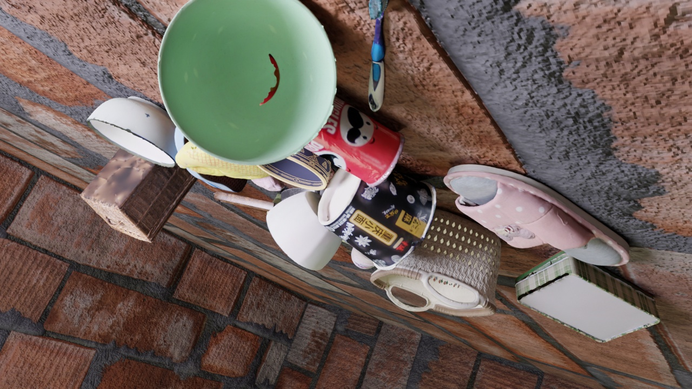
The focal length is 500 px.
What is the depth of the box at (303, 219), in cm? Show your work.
Edge pixels: (273, 238), (340, 238)
Real span parallel to the image plane ≈ 13.9 cm
Apparent span = 340 − 273 = 67 px
Distance from the camera = focal length × real span / apparent span = 500 × 13.9 / 67 = 103.7 cm
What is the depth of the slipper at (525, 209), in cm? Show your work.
Edge pixels: (446, 174), (624, 264)
Real span parallel to the image plane ≈ 25.0 cm
Apparent span = √((624 − 446)² + (264 − 174)²) = 199 px
Distance from the camera = focal length × real span / apparent span = 500 × 25.0 / 199 = 62.8 cm
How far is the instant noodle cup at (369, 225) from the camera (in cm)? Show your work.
Edge pixels: (317, 213), (434, 213)
Real span parallel to the image plane ≈ 15.7 cm
Apparent span = 434 − 317 = 117 px
Distance from the camera = focal length × real span / apparent span = 500 × 15.7 / 117 = 67.1 cm
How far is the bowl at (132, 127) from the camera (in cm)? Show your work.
Edge pixels: (88, 116), (175, 163)
Real span parallel to the image plane ≈ 16.7 cm
Apparent span = √((175 − 88)² + (163 − 116)²) = 99 px
Distance from the camera = focal length × real span / apparent span = 500 × 16.7 / 99 = 84.3 cm
